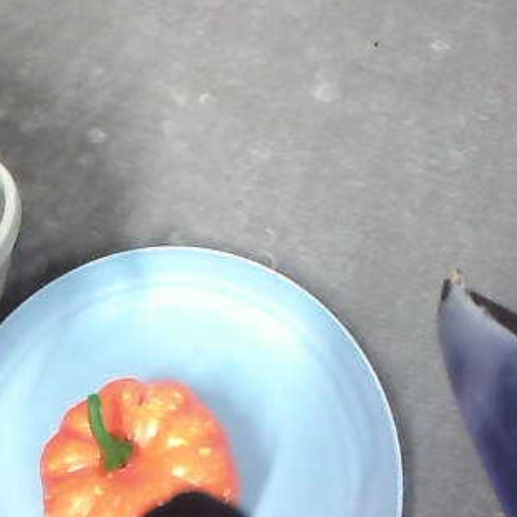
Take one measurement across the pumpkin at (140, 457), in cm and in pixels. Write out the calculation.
Real size: about 7.3 cm
Endpoints: (44, 504), (217, 420)
Size in the image = sqrt((217 - 44)^2 + (504 - 420)^2) = 192 px
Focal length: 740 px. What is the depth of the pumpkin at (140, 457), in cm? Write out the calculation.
Depth = focal length * real size / size in the image = 740 * 7.3 / 192 = 28.1 cm
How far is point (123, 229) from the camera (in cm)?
41.5
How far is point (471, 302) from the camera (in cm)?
11.9
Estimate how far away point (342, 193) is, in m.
0.423
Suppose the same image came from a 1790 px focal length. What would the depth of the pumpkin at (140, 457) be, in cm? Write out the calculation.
Depth = focal length * real size / size in the image = 1790 * 7.3 / 192 = 68.1 cm
